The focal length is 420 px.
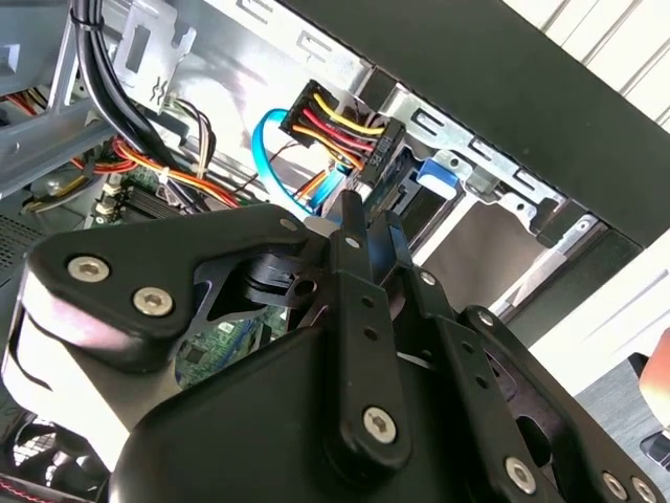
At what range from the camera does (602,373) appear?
0.439 metres

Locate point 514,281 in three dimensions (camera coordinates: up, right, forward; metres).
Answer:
(-0.015, 0.082, 0.187)

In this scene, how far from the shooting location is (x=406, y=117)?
14.8 centimetres

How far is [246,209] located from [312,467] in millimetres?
67

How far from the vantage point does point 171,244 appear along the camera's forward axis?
83mm

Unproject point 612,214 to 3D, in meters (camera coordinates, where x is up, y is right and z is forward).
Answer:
(0.013, 0.107, 0.158)

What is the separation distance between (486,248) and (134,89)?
0.238 metres

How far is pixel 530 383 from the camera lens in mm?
99

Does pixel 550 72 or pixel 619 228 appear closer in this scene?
pixel 550 72

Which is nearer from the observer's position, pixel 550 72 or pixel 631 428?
pixel 550 72

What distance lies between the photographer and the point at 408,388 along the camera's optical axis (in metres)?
0.084

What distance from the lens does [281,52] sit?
0.293m

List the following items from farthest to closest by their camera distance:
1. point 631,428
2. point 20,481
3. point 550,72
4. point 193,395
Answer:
1. point 631,428
2. point 20,481
3. point 550,72
4. point 193,395

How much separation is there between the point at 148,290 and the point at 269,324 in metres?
0.320

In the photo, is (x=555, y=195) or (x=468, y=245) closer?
(x=555, y=195)

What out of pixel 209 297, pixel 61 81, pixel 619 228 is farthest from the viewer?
pixel 61 81

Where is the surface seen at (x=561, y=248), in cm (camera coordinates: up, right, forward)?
(0.0, 9.6, 17.4)

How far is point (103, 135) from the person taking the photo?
0.273m

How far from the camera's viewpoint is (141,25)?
0.770 ft

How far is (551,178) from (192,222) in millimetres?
128

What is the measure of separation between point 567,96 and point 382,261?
3.28 inches

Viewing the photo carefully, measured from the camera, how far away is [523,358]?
0.107 metres

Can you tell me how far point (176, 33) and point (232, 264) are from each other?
0.668 feet
